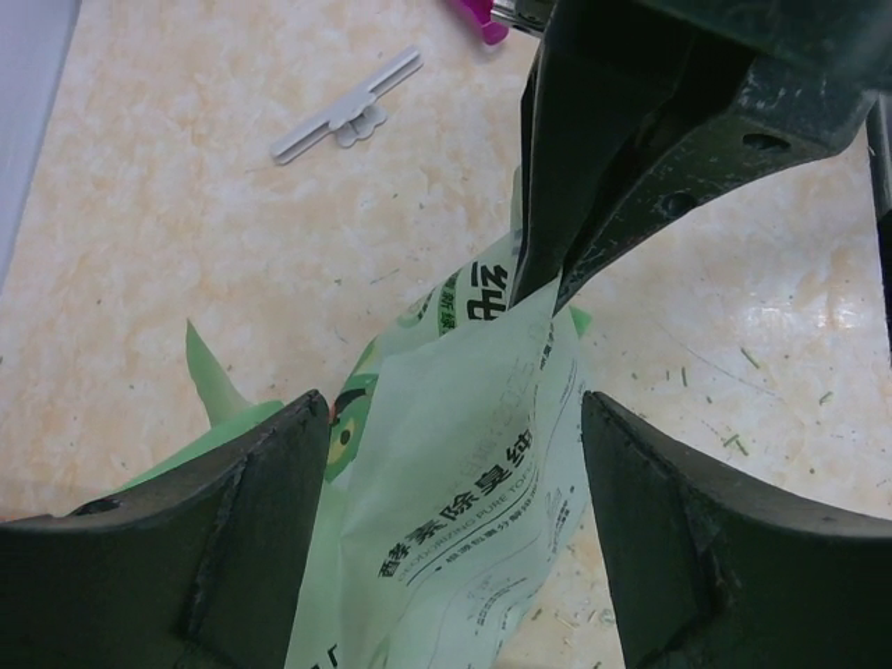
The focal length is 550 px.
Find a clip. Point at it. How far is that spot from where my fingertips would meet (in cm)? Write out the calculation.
Where the fingertips would meet: at (456, 405), depth ≈ 14.9 cm
Clip: at (354, 114), depth ≈ 43.4 cm
Ahead = object depth - fingertip depth = 43.4 - 14.9 = 28.5 cm
Right of the fingertips ≈ -8.0 cm
Down from the fingertips ≈ -19.6 cm
Distance = √(ahead² + right² + down²) = √(28.5² + (-8.0)² + (-19.6)²) = 35.5 cm
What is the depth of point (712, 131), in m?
0.096
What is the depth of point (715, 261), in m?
0.363
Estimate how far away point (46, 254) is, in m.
0.493
